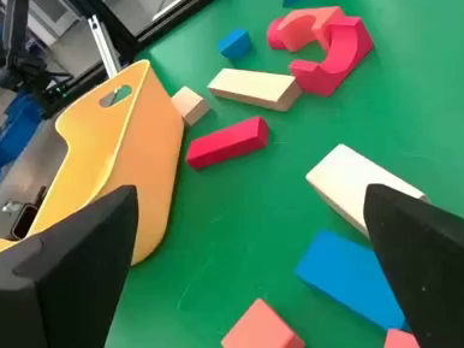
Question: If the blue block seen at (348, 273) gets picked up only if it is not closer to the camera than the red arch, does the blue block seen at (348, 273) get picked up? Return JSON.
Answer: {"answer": "no"}

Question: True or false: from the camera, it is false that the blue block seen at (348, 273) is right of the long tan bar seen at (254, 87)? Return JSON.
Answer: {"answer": "false"}

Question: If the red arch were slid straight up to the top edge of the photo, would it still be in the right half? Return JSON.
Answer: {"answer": "yes"}

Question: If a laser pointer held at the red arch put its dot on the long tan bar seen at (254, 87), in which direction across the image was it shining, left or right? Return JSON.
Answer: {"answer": "left"}

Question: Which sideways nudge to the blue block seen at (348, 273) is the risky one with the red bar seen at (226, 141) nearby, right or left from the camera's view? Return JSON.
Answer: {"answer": "left"}

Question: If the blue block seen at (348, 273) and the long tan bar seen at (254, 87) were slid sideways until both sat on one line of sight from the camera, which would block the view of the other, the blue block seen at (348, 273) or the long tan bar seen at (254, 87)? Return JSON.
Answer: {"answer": "the blue block"}

